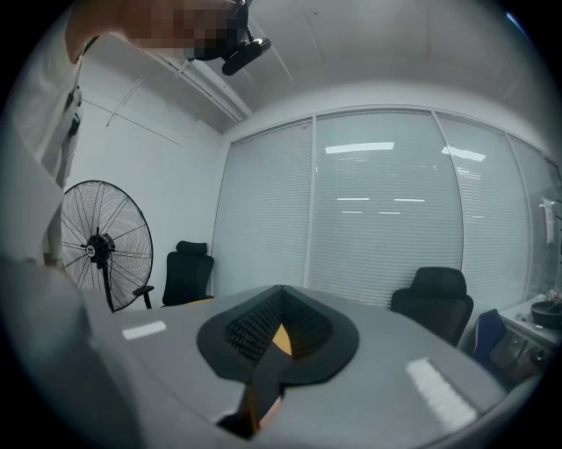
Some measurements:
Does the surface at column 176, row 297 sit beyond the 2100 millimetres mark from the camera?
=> no
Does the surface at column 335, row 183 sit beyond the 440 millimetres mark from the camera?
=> yes
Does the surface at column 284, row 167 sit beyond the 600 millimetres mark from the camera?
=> yes
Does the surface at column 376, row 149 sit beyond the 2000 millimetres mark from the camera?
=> no
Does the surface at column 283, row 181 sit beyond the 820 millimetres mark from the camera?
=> yes
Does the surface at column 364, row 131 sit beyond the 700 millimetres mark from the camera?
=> yes
